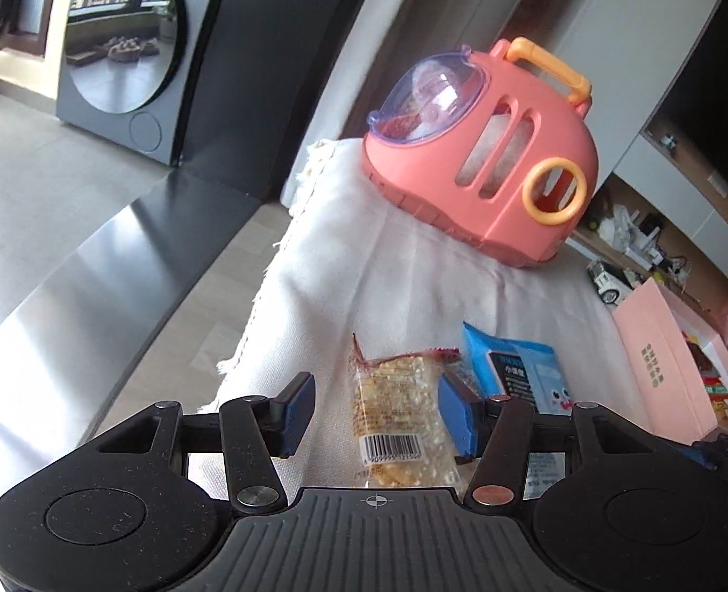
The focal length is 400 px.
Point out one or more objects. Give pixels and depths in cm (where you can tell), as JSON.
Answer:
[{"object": "blue snack pouch", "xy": [521, 366], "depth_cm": 24.3}, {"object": "pink box", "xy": [662, 369], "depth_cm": 29.7}, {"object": "white cloth", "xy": [374, 262], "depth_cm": 27.4}, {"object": "clear-wrapped cracker packet", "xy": [401, 415]}]

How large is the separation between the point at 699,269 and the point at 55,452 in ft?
8.974

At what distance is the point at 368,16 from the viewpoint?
797 millimetres

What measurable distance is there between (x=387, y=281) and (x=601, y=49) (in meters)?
1.378

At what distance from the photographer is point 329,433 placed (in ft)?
0.578

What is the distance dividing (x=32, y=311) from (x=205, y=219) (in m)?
0.539

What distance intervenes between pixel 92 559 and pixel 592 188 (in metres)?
0.371

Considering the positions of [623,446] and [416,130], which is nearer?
[623,446]

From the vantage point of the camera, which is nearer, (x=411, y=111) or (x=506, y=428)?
(x=506, y=428)

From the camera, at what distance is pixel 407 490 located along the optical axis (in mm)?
64

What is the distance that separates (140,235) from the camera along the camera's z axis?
900mm

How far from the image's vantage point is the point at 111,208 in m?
0.912

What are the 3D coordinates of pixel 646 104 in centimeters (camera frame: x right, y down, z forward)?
(103.6, -69.7, 107.1)

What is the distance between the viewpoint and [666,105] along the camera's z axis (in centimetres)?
112.0

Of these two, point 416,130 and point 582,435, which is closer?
point 582,435

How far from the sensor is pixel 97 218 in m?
0.871

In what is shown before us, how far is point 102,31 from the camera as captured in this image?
0.822m

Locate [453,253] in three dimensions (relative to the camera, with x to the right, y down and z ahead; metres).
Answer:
(0.075, -0.035, 0.325)
